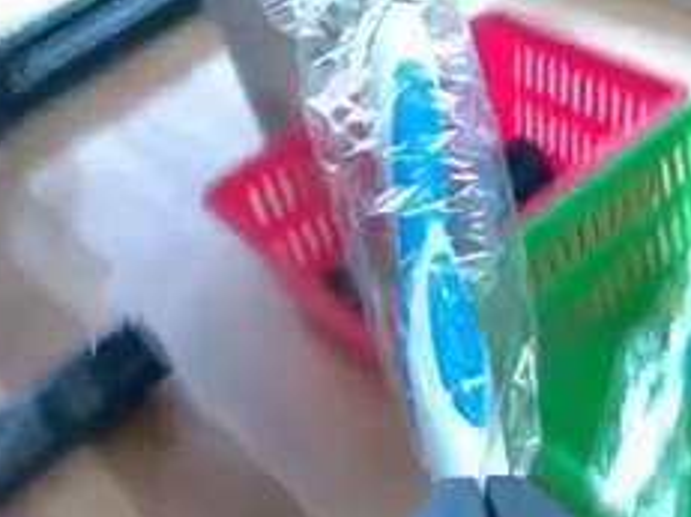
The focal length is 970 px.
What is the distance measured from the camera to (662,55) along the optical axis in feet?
1.51

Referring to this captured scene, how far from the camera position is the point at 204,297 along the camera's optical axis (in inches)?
16.52

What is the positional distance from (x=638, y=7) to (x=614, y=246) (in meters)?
0.21

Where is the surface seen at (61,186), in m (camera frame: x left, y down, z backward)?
(0.146, -0.036, -0.516)

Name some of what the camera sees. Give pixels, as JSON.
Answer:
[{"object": "blue handle", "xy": [429, 255]}]

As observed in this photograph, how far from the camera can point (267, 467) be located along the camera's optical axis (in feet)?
1.12

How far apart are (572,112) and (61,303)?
23.9 centimetres

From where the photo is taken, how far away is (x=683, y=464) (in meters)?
0.23

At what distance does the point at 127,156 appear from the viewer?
51.9cm

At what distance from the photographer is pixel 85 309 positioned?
43.6 centimetres

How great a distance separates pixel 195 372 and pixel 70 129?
224mm

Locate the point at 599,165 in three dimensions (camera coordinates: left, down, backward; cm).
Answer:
(-8.6, -3.1, -32.5)

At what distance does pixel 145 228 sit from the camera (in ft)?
1.53

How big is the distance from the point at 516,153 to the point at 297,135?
3.38 inches

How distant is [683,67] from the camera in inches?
17.63
